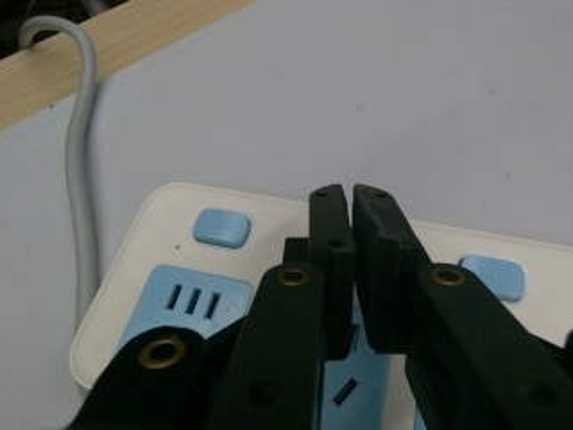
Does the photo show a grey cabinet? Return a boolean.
False
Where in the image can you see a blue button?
(221, 226)
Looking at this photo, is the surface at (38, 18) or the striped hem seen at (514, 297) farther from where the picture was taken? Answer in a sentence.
I don't see any striped hem in this image.
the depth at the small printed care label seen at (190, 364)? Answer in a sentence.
I can't tell, because I don't see any small printed care label.
